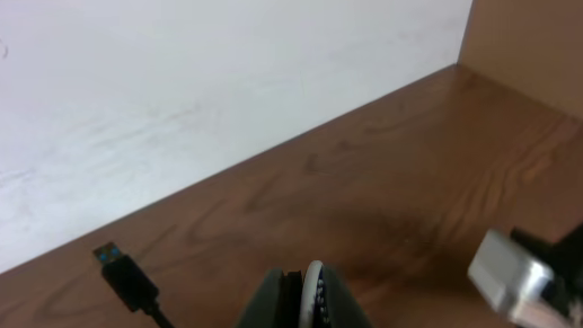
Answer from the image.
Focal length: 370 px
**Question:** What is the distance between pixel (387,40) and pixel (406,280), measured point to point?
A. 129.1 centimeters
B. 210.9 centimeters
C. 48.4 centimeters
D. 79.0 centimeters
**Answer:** C.

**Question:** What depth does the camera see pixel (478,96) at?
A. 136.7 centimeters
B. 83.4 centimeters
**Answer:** B.

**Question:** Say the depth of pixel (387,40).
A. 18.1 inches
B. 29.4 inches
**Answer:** B.

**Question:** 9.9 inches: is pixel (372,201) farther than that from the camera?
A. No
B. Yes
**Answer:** B.

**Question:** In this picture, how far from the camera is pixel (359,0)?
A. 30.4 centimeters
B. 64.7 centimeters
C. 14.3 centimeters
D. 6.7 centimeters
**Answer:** B.

